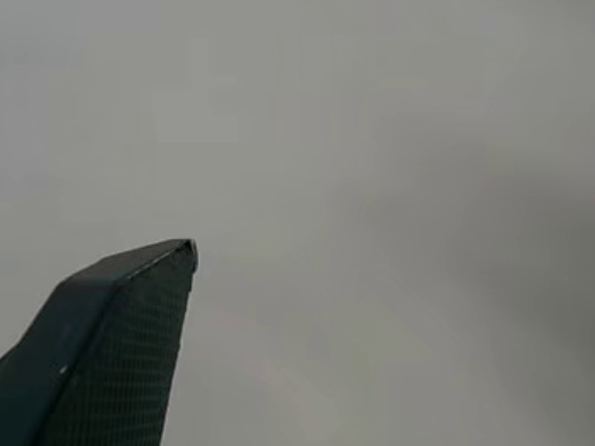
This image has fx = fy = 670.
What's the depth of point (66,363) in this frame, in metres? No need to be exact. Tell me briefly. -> 0.07m, roughly.
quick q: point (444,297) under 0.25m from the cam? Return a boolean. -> True
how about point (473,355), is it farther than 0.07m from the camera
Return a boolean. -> True
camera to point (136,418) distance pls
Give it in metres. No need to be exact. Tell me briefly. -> Roughly 0.08m from the viewpoint.
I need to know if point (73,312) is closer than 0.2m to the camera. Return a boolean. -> True
